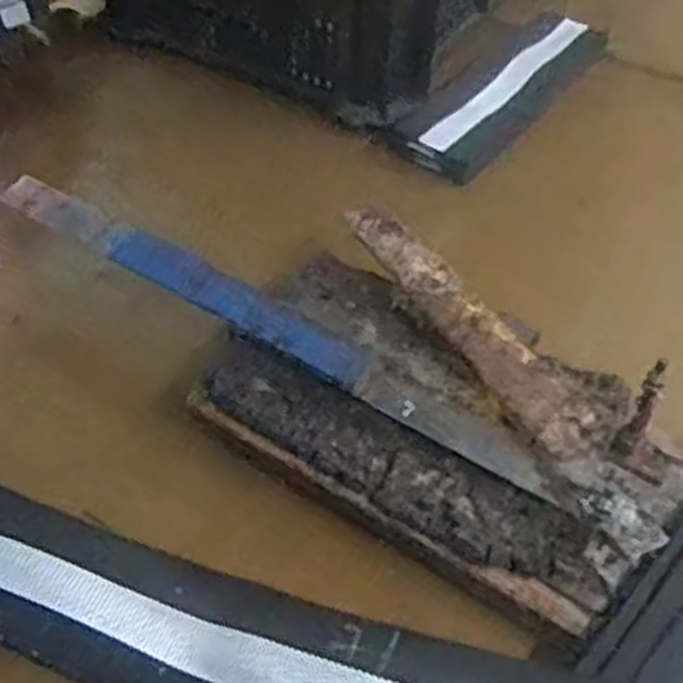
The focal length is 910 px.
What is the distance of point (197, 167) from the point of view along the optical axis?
0.788 meters

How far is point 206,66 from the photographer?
2.851 ft

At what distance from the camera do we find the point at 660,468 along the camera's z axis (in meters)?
0.533

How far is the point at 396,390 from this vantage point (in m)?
0.525

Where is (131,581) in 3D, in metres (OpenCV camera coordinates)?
(-0.112, 0.127, 0.491)

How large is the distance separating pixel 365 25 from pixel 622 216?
27.1 cm

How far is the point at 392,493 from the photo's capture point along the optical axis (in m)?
0.507

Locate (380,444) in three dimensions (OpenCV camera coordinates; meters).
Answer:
(0.022, 0.058, 0.525)

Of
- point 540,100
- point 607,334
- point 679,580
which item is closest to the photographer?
point 679,580

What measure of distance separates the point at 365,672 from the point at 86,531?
7.20 inches

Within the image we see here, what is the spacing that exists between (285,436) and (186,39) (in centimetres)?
50.5

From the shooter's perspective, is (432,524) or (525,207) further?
(525,207)

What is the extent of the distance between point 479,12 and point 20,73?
457 mm

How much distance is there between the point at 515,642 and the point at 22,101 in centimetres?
63.8

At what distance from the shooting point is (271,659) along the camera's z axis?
43.9cm

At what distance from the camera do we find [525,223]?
73.7cm

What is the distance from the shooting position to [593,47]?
35.75 inches

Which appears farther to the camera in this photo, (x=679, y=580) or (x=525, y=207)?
(x=525, y=207)

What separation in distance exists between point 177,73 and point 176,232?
204mm

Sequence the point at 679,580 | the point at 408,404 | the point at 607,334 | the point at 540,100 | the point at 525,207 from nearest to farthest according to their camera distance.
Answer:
1. the point at 679,580
2. the point at 408,404
3. the point at 607,334
4. the point at 525,207
5. the point at 540,100

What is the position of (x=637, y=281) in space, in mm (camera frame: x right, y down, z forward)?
(227, -47, 706)

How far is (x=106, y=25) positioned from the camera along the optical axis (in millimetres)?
885

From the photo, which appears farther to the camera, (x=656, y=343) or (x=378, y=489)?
(x=656, y=343)
